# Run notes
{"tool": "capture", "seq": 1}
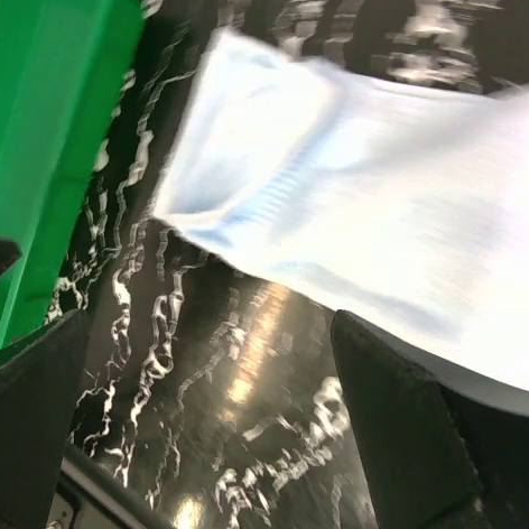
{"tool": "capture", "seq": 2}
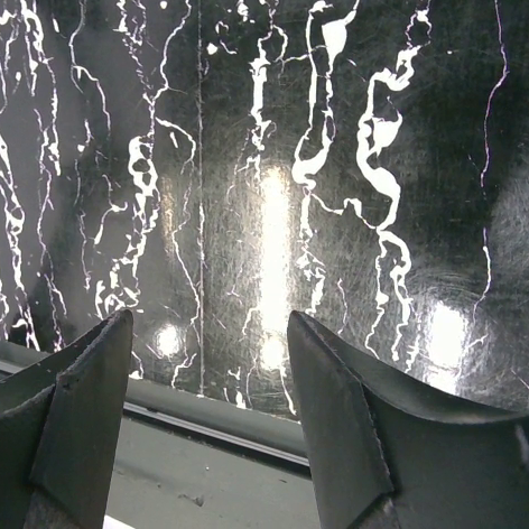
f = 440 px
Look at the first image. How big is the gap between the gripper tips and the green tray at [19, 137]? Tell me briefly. About 16.9 inches straight-line.
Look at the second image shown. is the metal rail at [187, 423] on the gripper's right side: no
